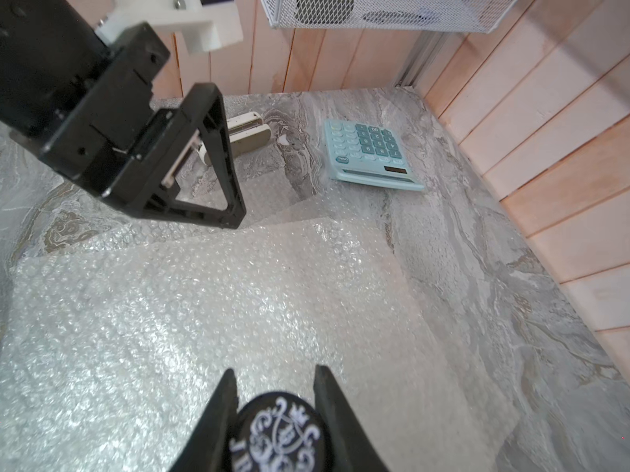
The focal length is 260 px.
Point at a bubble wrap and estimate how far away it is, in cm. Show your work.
Location: (132, 323)
Opposite edges: (5, 344), (436, 344)
Apparent size = 436 − 5 = 431 px
Real size ≈ 41.2 cm
Distance from the camera = focal length × real size / apparent size = 260 × 41.2 / 431 = 24.9 cm
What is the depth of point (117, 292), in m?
0.261
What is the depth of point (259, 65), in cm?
43.1
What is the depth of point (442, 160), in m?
0.429
